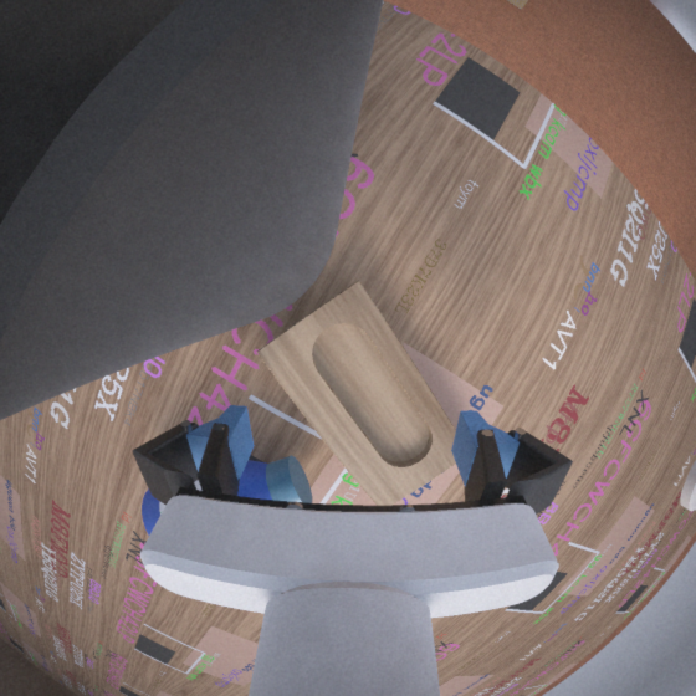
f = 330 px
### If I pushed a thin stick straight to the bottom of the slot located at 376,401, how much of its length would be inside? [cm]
0.7

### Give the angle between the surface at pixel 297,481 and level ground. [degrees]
88

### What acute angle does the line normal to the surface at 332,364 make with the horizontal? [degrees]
90

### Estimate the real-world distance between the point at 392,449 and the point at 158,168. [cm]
17.7

